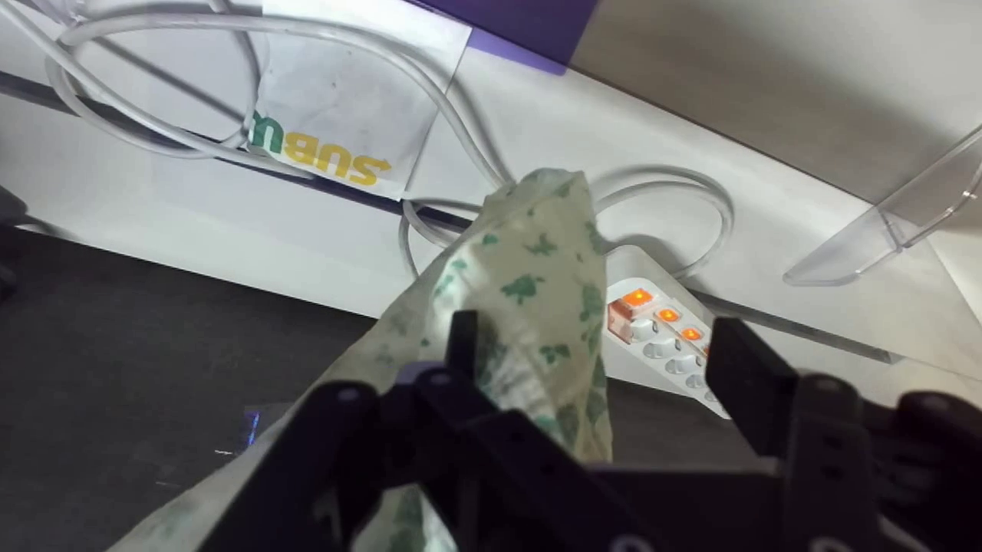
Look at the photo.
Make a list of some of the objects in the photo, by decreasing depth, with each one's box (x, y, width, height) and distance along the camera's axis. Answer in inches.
1. white power strip: [604, 245, 126, 174]; 20.7 in
2. clear plastic holder: [783, 126, 199, 161]; 18.0 in
3. white cable: [0, 0, 733, 278]; 14.4 in

